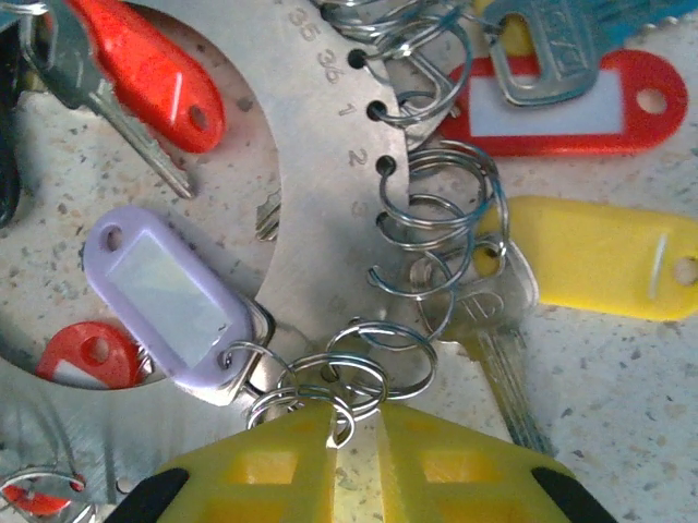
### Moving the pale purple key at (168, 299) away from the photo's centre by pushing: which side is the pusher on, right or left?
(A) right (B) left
A

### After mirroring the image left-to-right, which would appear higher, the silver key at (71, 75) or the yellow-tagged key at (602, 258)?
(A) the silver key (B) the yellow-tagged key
A

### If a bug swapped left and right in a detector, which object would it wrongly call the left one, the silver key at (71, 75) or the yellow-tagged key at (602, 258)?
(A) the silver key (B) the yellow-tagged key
B

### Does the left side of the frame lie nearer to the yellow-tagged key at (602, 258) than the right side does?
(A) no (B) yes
A

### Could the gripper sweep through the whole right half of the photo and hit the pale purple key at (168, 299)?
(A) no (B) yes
A

